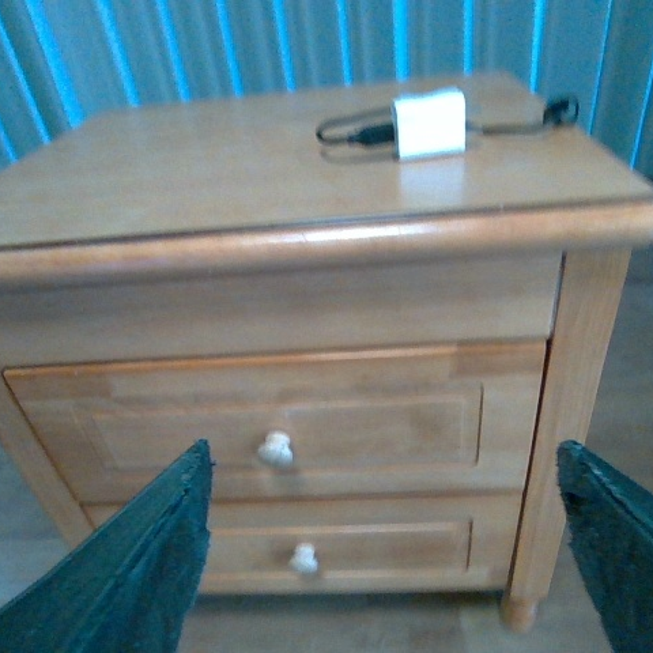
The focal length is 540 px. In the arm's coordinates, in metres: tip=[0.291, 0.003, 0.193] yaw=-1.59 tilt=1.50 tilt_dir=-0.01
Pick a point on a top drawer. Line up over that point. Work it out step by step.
Top drawer: at (372, 423)
Where the gripper would land: (397, 597)
Error right in the picture ≈ -0.011 m
Error up in the picture ≈ 0.216 m
Picture right, in the arm's axes = (cos(yaw), sin(yaw)) = (cos(-1.59), sin(-1.59)) = (-0.019, -1.000)
Picture up, in the arm's axes = (-sin(yaw), cos(yaw)) = (1.000, -0.019)
Move = error right × picture right + error up × picture up = -0.011 × (-0.019, -1.000) + 0.216 × (1.000, -0.019) = (0.216, 0.007) m
Goal = tip + move = (0.291, 0.003) + (0.216, 0.007) = (0.507, 0.010) m
Distance to move = √(0.216² + 0.007²) = 0.216 m
Lined up before the move (within 0.02 m)? 0.216 ≥ 0.02, so no
